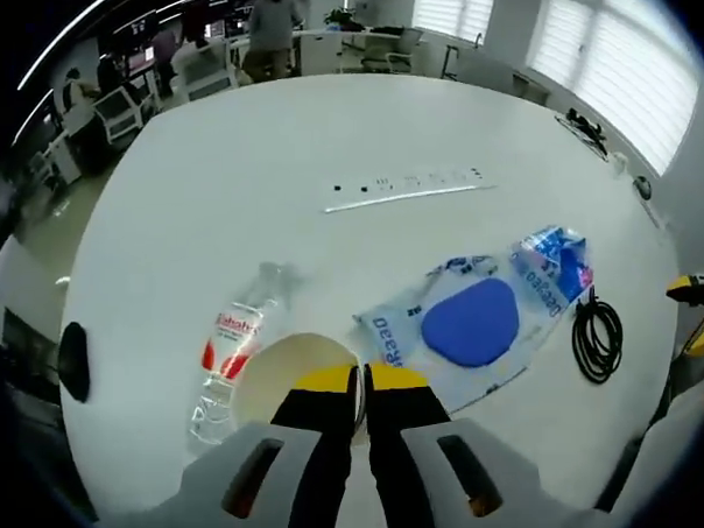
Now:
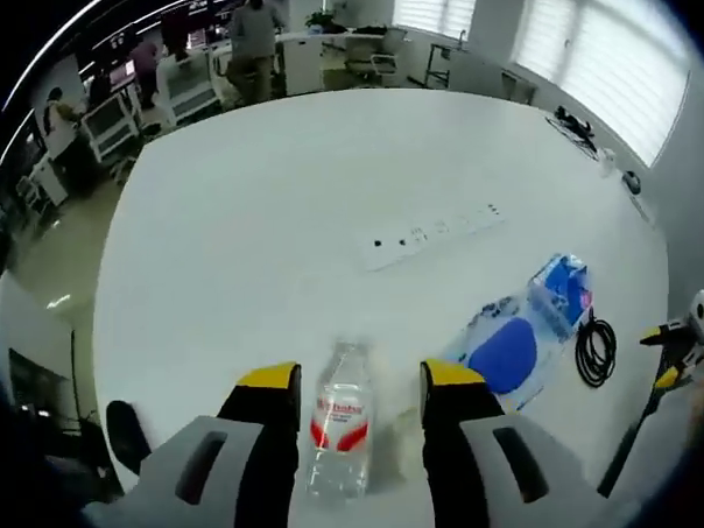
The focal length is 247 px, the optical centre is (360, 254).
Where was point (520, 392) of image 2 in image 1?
[493, 370]
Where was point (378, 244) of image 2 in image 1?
[337, 188]
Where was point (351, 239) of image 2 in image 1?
[312, 184]
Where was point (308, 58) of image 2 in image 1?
[324, 55]
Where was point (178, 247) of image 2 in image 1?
[158, 192]
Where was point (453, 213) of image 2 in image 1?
[429, 172]
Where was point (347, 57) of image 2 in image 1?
[365, 56]
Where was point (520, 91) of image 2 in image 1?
[532, 94]
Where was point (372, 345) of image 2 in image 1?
[308, 279]
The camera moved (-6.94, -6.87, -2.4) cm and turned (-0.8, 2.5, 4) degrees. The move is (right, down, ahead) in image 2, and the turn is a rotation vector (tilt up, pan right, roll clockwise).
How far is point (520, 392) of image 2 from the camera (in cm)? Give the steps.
In image 1: (493, 370)
Lens distortion: too large to triangulate
Depth by eye ≈ 21.0 cm
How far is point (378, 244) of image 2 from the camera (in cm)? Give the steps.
In image 1: (337, 188)
Lens distortion: small
Without the rotation = (337, 188) rotated by (0.8, -2.5, -4) degrees = (321, 186)
Disparity in y = 186 - 244 = -58 px
Pixels from centre = 186 - 254 = -68 px
Depth = (focal length * move down - pixels from centre * move ahead) / disparity = (247 * (-6.87) - (-68) * (-2.4)) / (-58) = (-1696.89 - 163.2) / (-58) = -1860.09 / (-58) = 32.1 cm
